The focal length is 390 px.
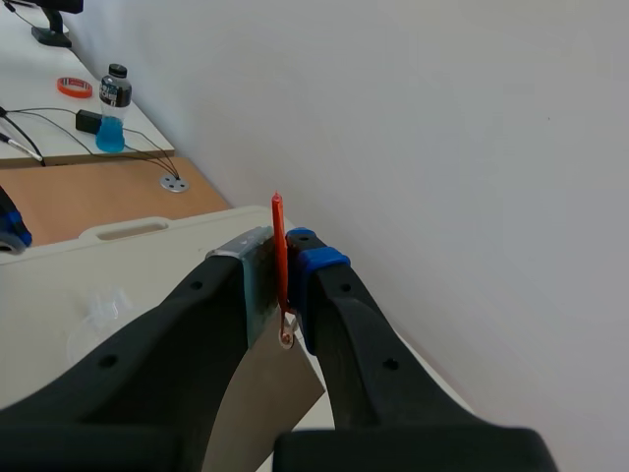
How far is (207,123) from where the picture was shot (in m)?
1.033

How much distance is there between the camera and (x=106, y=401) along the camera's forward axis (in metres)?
0.055

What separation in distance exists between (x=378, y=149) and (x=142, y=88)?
88.5cm

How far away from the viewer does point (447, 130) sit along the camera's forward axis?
630 mm

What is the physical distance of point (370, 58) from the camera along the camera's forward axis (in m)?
0.690

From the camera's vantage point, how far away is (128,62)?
4.037ft

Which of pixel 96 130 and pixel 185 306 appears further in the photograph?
pixel 96 130

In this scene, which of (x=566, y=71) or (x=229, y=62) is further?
(x=229, y=62)

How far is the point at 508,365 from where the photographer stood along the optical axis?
64.9 cm

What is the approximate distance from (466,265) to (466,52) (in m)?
0.341

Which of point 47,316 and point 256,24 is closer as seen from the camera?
point 47,316

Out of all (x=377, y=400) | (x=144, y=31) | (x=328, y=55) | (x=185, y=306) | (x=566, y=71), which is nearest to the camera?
(x=377, y=400)

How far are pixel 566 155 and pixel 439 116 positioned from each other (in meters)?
0.198

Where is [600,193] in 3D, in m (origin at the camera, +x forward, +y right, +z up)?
(0.517, 0.380, 0.055)

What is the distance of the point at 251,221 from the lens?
0.680 meters

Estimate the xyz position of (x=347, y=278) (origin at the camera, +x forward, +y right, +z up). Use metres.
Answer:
(0.097, 0.007, -0.011)

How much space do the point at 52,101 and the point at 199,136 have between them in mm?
419

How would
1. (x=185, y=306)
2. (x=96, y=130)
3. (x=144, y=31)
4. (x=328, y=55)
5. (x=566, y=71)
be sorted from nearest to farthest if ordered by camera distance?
(x=185, y=306) → (x=566, y=71) → (x=328, y=55) → (x=96, y=130) → (x=144, y=31)

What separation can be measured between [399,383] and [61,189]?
3.245 ft

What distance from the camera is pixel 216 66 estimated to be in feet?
3.147

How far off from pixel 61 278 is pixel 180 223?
189mm

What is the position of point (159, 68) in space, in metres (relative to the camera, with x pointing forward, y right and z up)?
(1.121, -0.473, 0.487)

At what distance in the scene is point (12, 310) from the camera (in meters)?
0.404
